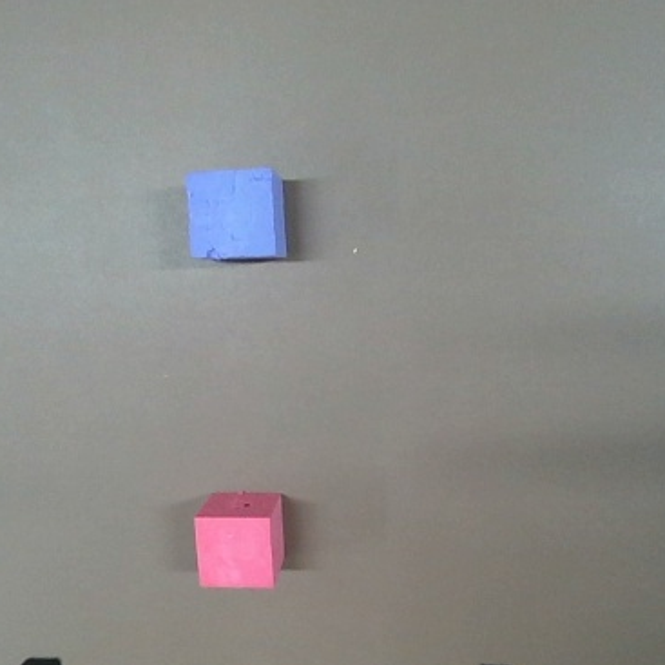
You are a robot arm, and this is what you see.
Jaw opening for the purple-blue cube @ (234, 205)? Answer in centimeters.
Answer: 6.6cm
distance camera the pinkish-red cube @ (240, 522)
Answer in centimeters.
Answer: 53.9cm
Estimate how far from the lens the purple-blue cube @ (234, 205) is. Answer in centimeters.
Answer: 48.4cm
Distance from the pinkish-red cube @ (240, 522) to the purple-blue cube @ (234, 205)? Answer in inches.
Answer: 9.1in
